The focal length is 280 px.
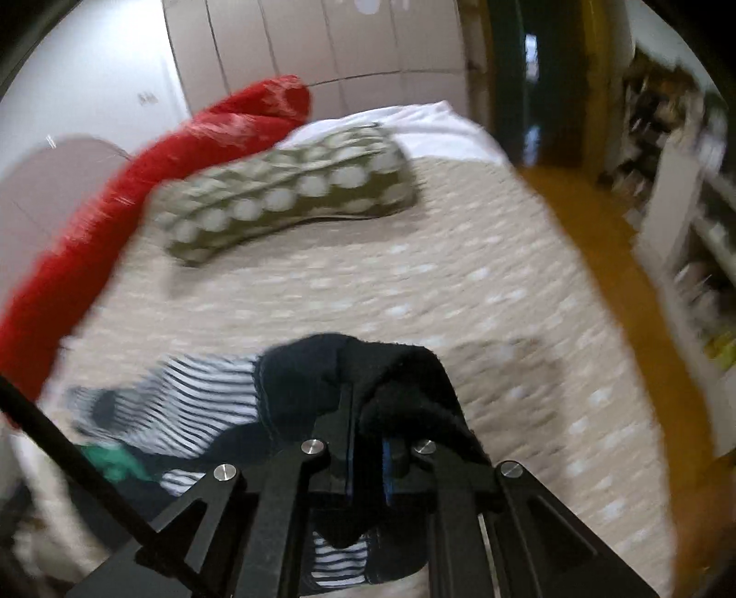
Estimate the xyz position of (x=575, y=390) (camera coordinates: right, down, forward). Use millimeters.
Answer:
(163, 57, 166)

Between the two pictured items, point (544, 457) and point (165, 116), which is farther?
point (165, 116)

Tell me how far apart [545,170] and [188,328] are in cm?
259.4

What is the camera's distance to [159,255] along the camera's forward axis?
461mm

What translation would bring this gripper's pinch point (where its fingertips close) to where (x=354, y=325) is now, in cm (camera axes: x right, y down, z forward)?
(-0.8, -2.8, 12.5)

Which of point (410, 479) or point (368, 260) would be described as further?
point (368, 260)

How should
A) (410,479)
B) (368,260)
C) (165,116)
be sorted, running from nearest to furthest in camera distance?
(410,479), (368,260), (165,116)

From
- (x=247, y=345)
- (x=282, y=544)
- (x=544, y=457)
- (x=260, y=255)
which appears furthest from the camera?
(x=260, y=255)

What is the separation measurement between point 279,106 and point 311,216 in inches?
37.46

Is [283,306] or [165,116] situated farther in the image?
[165,116]

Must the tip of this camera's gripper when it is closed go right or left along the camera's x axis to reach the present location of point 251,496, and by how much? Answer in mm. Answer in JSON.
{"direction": "left", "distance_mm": 31}

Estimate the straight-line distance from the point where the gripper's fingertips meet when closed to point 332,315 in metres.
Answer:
0.146

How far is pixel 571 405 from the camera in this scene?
6.33 inches

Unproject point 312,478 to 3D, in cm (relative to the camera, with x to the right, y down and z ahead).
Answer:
(-1.4, 4.5, 6.8)

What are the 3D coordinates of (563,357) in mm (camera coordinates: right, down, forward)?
(161, 33, 184)

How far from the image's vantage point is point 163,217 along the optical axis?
0.327m

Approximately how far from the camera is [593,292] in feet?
0.749

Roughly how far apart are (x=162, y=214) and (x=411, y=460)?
0.456 meters

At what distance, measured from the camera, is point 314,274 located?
0.313 metres

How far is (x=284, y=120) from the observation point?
36.48 inches

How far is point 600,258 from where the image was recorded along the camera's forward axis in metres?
1.036

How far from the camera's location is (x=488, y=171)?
0.448 meters

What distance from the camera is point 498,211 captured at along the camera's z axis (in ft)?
1.094

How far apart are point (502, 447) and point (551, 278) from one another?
0.580 feet

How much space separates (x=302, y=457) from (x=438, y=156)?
611 mm

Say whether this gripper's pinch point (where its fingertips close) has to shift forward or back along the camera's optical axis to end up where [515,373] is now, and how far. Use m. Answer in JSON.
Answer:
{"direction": "forward", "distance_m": 0.057}

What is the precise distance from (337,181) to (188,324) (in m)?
0.255
